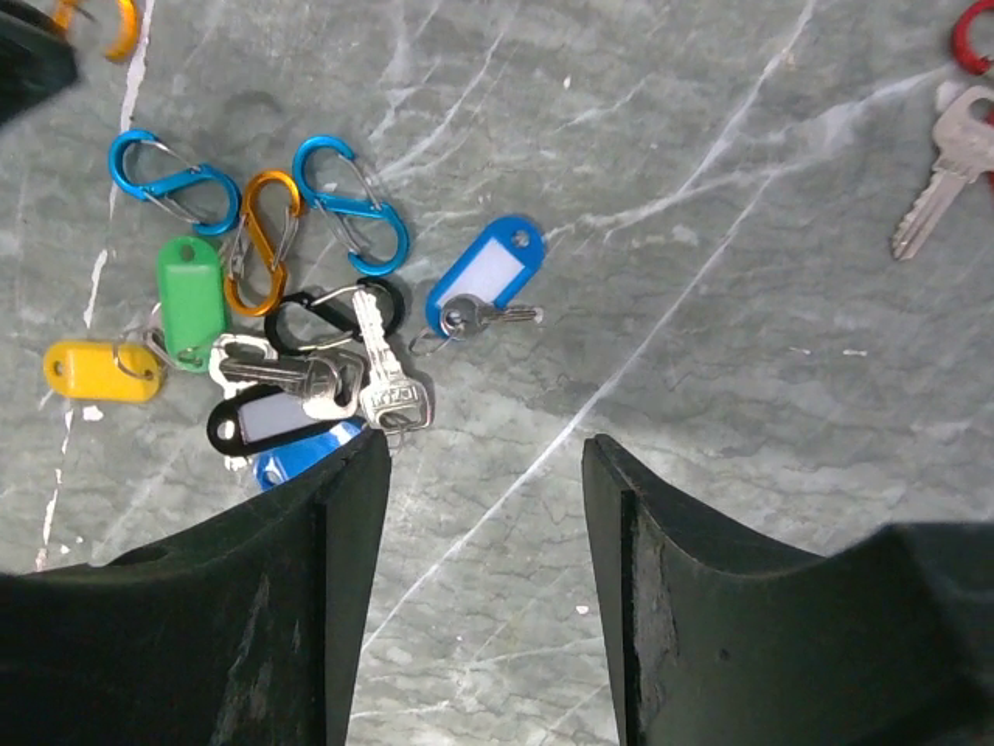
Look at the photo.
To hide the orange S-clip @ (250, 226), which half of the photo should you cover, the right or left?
left
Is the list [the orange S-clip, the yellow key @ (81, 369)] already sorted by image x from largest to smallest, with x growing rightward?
yes
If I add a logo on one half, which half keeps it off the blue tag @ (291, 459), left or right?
right
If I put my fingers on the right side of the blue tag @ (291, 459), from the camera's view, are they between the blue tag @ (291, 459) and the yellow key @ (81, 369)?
no
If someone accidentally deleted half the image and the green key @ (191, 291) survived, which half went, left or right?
right
